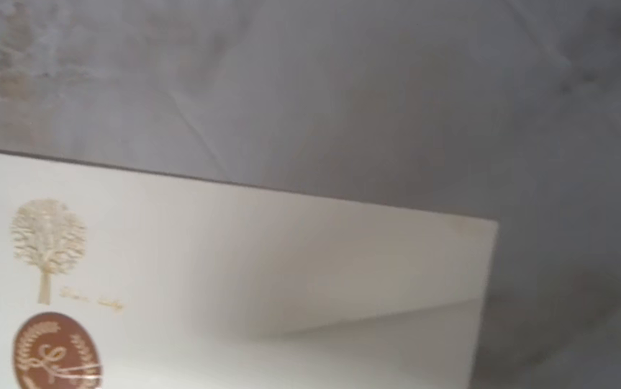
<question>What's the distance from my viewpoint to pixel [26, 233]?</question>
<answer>5.1 inches</answer>
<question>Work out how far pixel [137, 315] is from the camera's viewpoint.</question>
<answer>5.1 inches</answer>
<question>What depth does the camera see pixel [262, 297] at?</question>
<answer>5.0 inches</answer>
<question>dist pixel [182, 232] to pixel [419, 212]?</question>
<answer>2.4 inches</answer>
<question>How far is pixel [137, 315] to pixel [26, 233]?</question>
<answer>1.6 inches</answer>
